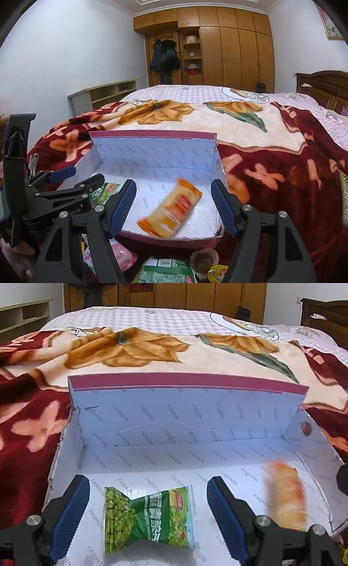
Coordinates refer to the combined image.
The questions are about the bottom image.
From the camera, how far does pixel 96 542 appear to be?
141 mm

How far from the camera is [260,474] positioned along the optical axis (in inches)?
8.62

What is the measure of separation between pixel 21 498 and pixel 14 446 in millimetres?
82

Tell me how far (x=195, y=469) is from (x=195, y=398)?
0.245ft

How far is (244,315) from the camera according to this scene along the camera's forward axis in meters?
2.48

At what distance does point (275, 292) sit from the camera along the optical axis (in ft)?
7.12

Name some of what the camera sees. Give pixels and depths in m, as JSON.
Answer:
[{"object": "white open box", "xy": [189, 403], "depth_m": 0.214}, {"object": "green pea snack packet", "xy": [149, 521], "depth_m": 0.141}]

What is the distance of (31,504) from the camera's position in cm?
14.6

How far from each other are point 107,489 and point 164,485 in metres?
0.06

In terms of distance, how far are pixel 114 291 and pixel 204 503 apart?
3.33 metres

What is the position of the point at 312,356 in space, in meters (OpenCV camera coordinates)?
(0.571, -0.269, 0.665)

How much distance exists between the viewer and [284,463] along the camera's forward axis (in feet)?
0.77

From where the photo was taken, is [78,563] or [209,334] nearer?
[78,563]

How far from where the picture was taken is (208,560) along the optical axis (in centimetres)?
14.0

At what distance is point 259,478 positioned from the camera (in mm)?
214

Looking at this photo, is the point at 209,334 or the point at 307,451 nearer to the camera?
the point at 307,451

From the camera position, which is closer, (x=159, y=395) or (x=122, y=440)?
(x=159, y=395)

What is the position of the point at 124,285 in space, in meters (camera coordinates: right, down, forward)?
(-0.677, -2.094, 2.544)
